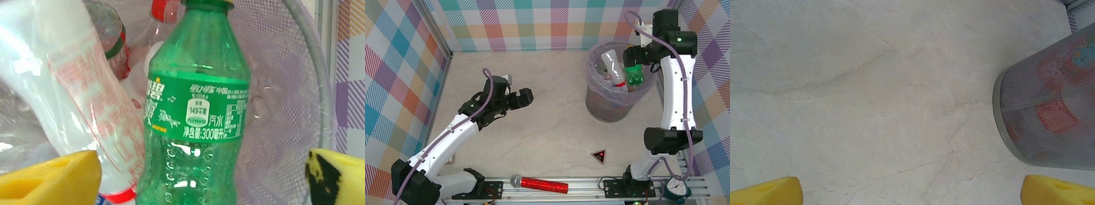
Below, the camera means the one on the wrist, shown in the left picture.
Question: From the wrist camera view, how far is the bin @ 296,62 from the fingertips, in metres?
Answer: 0.113 m away.

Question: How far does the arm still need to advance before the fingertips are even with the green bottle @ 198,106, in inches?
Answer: 1.3 in from the fingertips.

